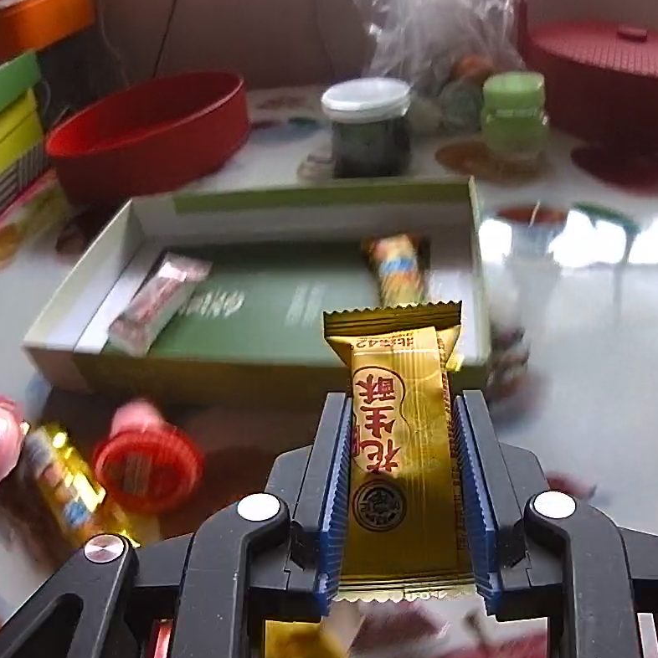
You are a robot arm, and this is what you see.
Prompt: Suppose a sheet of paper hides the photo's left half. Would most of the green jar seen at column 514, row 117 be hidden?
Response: no

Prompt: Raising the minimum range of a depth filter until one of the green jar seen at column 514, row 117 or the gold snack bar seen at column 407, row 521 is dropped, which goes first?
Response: the gold snack bar

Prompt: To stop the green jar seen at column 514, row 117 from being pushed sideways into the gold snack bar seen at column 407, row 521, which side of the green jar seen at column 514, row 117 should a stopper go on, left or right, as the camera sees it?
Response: left

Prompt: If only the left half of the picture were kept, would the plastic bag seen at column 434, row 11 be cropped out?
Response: yes

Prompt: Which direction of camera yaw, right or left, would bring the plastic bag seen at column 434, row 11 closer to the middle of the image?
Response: right

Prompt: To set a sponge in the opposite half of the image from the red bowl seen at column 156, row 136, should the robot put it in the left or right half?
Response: right

